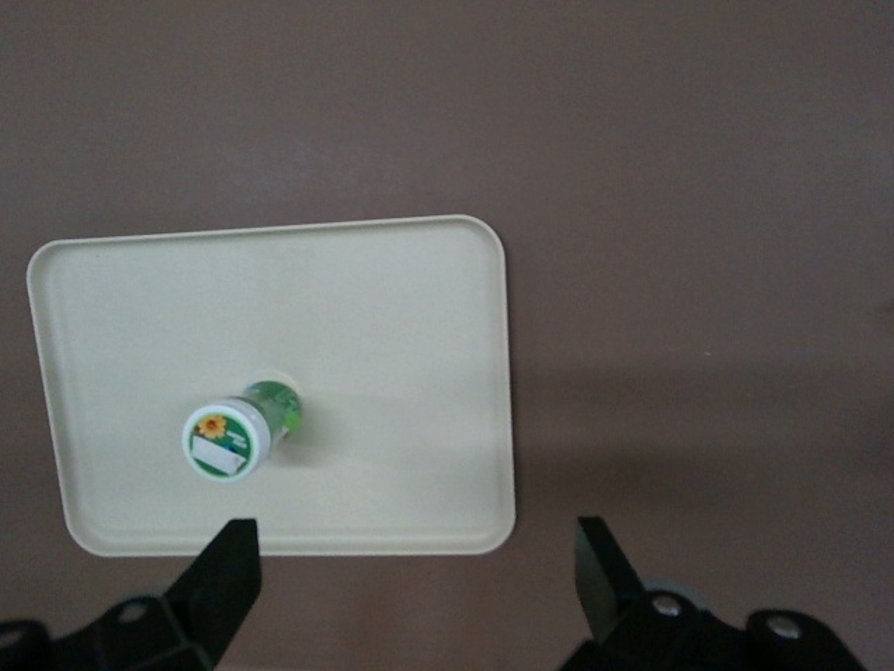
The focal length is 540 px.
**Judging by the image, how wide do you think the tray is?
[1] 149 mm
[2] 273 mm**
2

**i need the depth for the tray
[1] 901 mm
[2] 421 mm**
2

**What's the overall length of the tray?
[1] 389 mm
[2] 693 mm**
1

